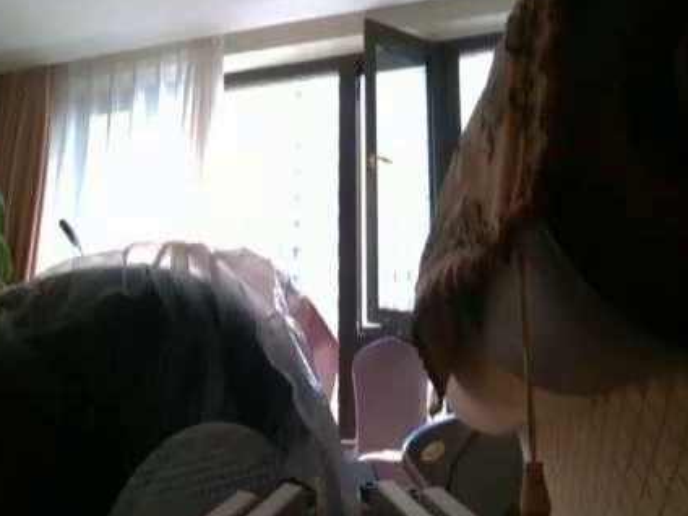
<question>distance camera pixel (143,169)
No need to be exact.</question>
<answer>around 3.3 m</answer>
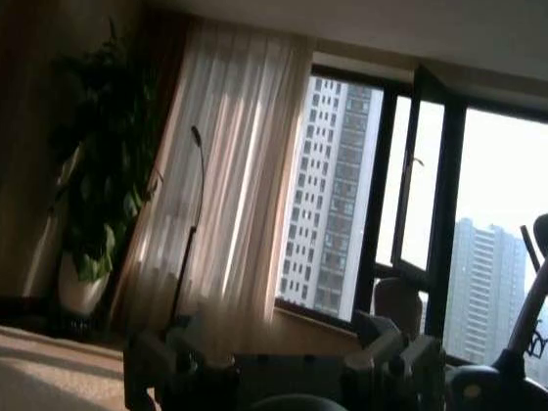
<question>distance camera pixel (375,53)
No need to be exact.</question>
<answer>around 2.8 m</answer>
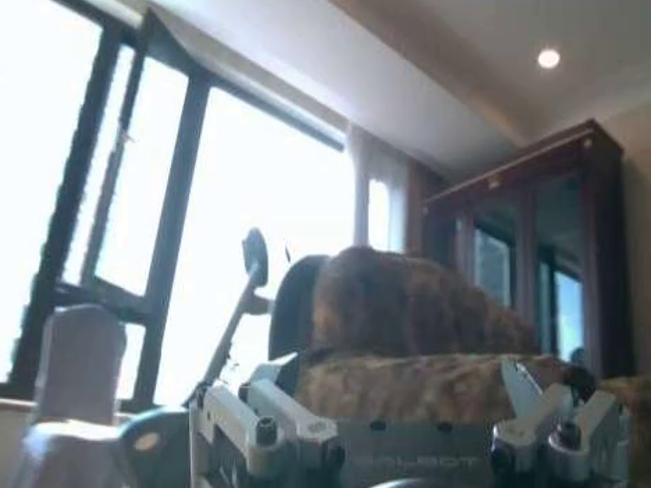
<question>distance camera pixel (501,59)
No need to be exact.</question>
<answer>around 2.9 m</answer>
